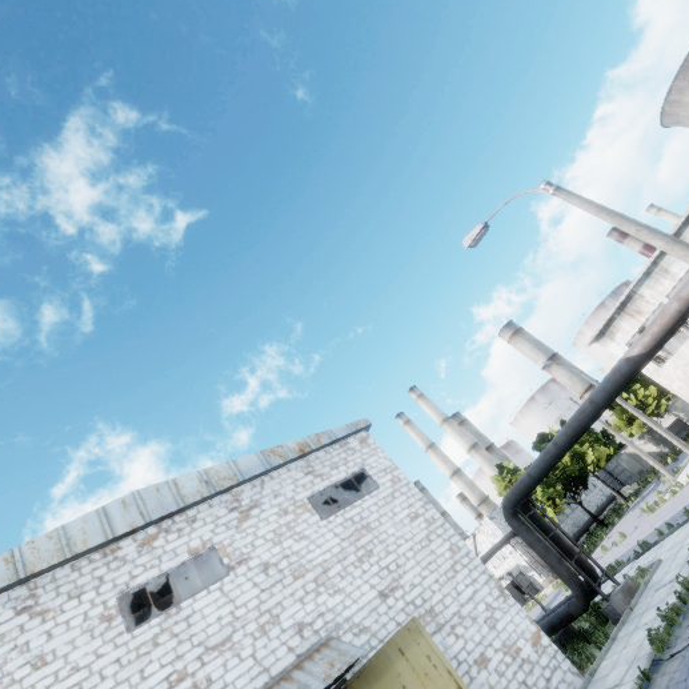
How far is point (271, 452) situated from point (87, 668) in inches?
312

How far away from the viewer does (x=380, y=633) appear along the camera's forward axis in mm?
12669

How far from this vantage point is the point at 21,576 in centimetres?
1125

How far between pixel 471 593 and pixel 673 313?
35.5 feet

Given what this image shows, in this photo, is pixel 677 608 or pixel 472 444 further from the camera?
pixel 472 444

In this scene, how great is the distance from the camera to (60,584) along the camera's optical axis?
456 inches

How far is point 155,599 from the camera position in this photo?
15.8 metres

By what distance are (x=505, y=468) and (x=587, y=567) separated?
25.0 m

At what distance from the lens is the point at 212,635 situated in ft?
37.9

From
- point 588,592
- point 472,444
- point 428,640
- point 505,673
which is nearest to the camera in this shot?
point 428,640

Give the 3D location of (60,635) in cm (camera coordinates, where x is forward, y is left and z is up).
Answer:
(1074, 720, -740)

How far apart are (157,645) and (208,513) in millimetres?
3839

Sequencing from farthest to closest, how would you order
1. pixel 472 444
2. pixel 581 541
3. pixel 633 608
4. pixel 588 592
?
pixel 472 444 → pixel 581 541 → pixel 588 592 → pixel 633 608

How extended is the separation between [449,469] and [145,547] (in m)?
66.9

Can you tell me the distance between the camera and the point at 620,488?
50.1 m

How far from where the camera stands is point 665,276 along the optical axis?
2784cm

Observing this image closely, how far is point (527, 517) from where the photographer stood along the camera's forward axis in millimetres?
17272

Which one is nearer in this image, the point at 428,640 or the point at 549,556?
the point at 428,640

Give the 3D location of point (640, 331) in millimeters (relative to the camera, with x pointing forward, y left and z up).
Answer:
(32078, -22255, 898)

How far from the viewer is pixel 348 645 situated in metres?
11.3

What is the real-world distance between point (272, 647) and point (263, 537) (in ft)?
10.3

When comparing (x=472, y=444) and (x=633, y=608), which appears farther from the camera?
(x=472, y=444)

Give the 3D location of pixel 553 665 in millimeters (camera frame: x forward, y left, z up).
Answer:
(13224, -6542, -10093)
